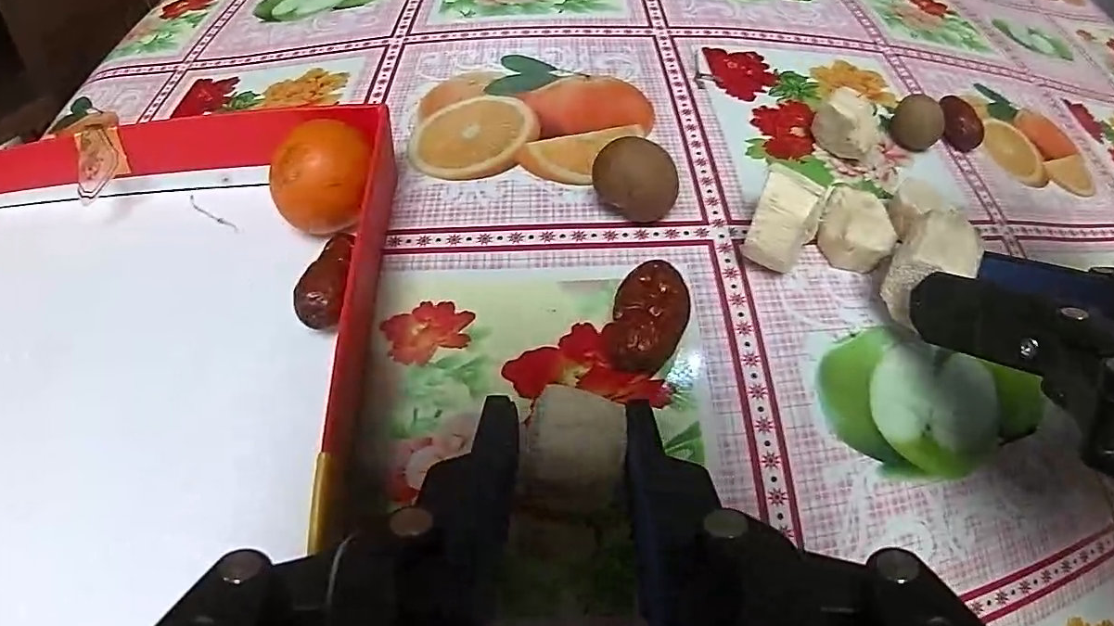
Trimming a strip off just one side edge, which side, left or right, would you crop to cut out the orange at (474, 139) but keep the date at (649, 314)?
left
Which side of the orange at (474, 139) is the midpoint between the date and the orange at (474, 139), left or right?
right
